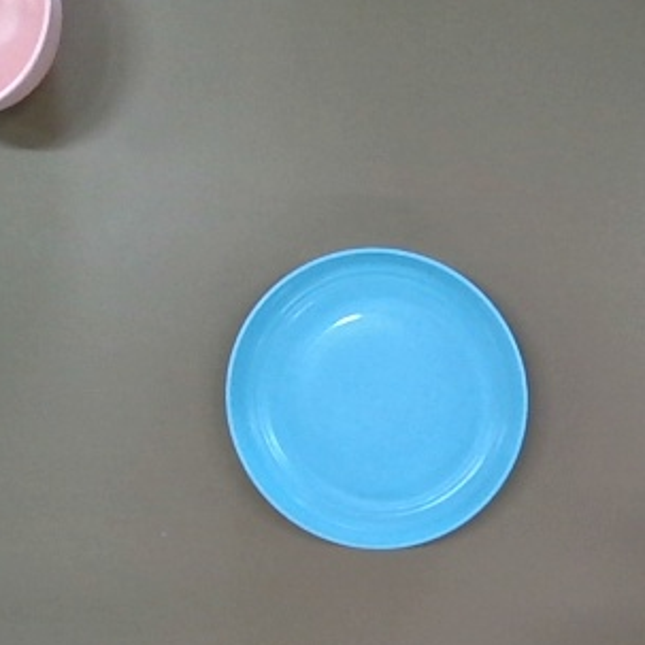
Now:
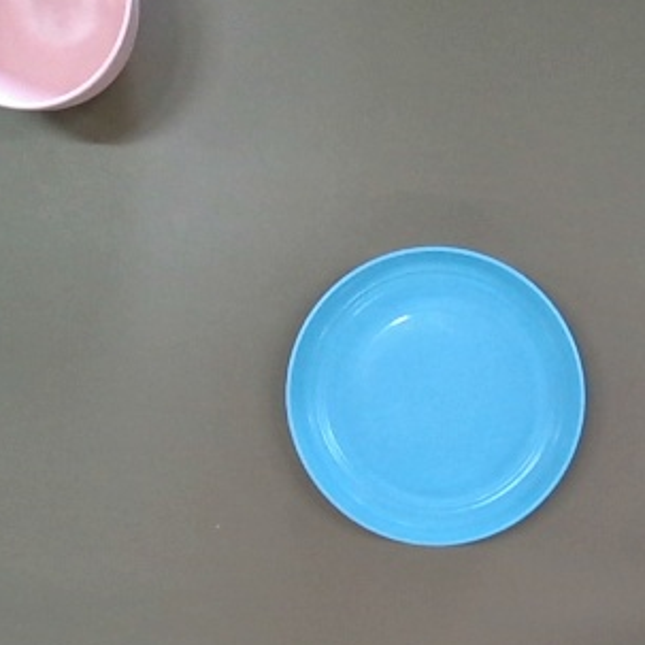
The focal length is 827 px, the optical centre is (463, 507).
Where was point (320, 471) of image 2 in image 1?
[264, 477]
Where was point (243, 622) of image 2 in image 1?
[193, 631]
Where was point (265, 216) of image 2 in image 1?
[199, 220]
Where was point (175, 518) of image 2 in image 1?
[120, 527]
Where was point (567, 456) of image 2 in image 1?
[512, 456]
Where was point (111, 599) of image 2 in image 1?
[58, 610]
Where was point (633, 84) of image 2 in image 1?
[567, 79]
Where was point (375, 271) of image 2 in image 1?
[312, 274]
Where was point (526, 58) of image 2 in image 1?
[459, 55]
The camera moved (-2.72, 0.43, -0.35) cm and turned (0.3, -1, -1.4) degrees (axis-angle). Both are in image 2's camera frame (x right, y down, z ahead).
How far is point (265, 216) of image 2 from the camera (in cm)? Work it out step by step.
Same point in image 1: (199, 220)
Lens distortion: small
Corrected for the turn = (199, 220) rotated by (-0.3, 1, 1.4) degrees = (222, 220)
Disparity in x = 222 - 265 = -43 px
Pixels from centre = 222 - 463 = -241 px
Depth = (focal length * move right - pixels from centre * move ahead) / disparity = (827 * (-2.72) - (-241) * (-0.35)) / (-43) = (-2249.44 - 84.35) / (-43) = -2333.79 / (-43) = 54.3 cm
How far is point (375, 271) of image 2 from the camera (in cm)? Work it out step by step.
Same point in image 1: (312, 274)
Lens distortion: small
Corrected for the turn = (312, 274) rotated by (-0.3, 1, 1.4) degrees = (333, 276)
Disparity in x = 333 - 375 = -42 px
Pixels from centre = 333 - 463 = -130 px
Depth = (focal length * move right - pixels from centre * move ahead) / disparity = (827 * (-2.72) - (-130) * (-0.35)) / (-42) = (-2249.44 - 45.5) / (-42) = -2294.94 / (-42) = 54.6 cm
